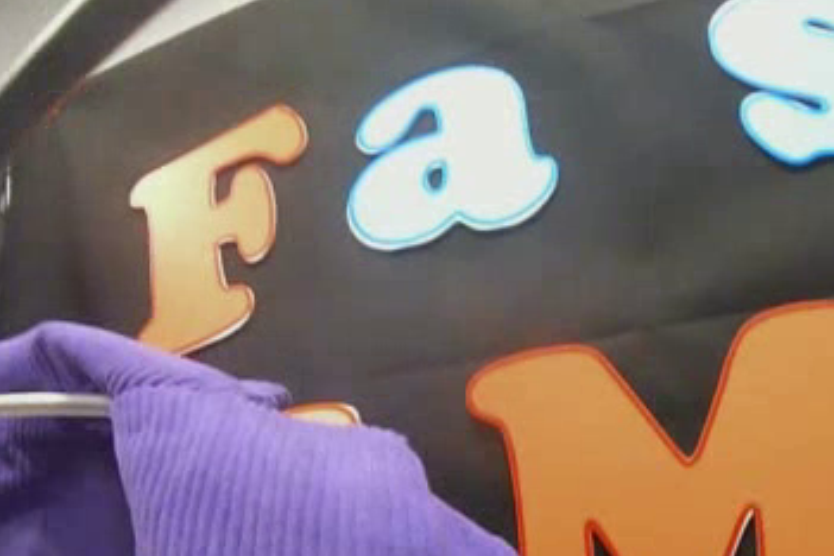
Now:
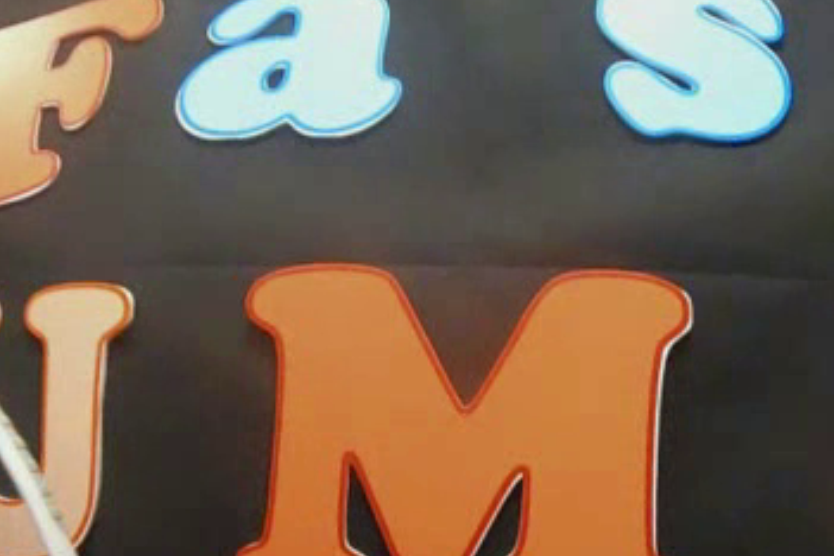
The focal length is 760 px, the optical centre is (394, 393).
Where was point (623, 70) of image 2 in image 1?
[754, 102]
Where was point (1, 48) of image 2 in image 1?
[159, 191]
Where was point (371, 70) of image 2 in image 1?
[523, 152]
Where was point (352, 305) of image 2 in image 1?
[565, 383]
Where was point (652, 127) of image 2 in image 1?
[796, 154]
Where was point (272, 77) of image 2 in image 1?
[431, 177]
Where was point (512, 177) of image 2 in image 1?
[682, 230]
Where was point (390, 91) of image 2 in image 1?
[547, 170]
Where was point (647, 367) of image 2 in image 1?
out of view
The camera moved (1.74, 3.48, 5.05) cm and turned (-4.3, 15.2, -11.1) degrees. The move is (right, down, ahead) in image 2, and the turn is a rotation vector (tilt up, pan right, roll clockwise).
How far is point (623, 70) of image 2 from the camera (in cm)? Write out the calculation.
Match in image 1: (754, 102)
Lens distortion: too large to triangulate
Depth ≈ 67.3 cm
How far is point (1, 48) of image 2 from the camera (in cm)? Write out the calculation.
Match in image 1: (159, 191)
Lens distortion: too large to triangulate
Depth ≈ 81.9 cm
